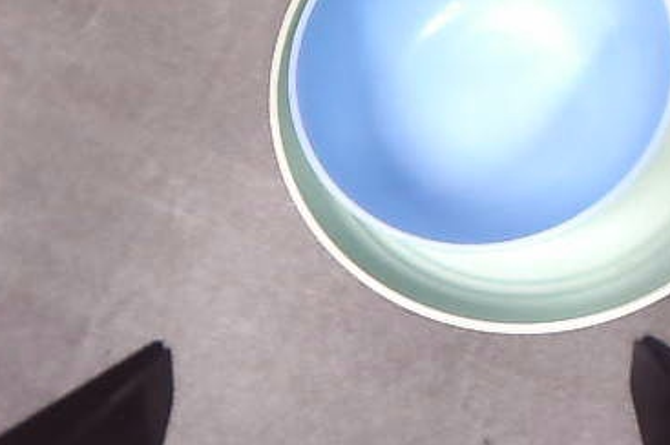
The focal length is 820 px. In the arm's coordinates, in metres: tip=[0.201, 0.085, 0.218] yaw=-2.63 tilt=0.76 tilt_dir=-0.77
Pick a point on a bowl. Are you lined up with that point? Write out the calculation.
Bowl: pixel (482, 61)
Going straight down, the gripper lands at: (539, 432)
Gap right in the image ~ -0.015 m
Gap up in the image ~ 0.151 m
Image right, in the arm's axes = (cos(yaw), sin(yaw)) = (cos(-2.63), sin(-2.63)) = (-0.872, -0.490)
Image up, in the arm's axes = (-sin(yaw), cos(yaw)) = (0.490, -0.872)
Move = gap right * image right + gap up * image up = -0.015 * (-0.872, -0.490) + 0.151 * (0.490, -0.872) = (0.087, -0.124) m
Target = tip + move = (0.201, 0.085) + (0.087, -0.124) = (0.288, -0.039) m
Distance to move = sqrt(0.087**2 + (-0.124)**2) = 0.151 m
Lined up (within 0.02 m)? 0.151 >= 0.02, so no
